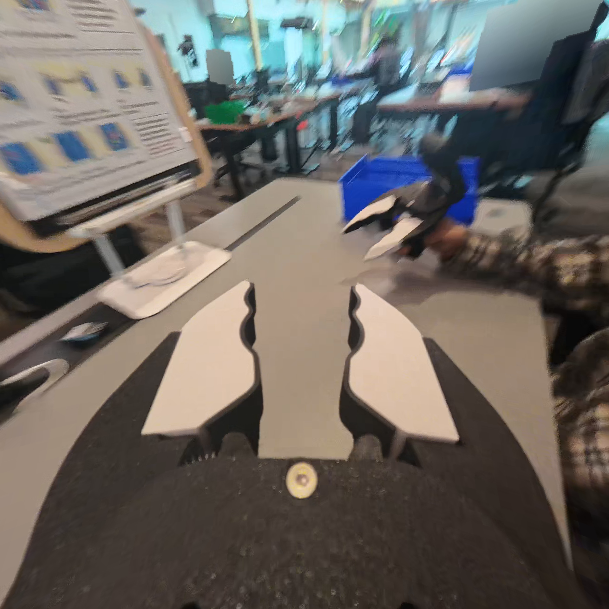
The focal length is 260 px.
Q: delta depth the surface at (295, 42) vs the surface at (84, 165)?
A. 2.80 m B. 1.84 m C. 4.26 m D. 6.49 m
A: C
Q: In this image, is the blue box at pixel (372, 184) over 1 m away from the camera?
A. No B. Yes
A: A
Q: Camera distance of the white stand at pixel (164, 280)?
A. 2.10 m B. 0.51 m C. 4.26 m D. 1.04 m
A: B
